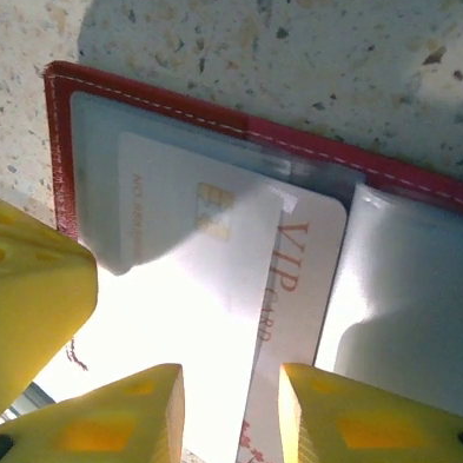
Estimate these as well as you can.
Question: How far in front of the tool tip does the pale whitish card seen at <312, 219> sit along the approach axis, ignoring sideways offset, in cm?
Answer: 1.0

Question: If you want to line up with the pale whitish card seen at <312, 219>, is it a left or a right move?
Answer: right

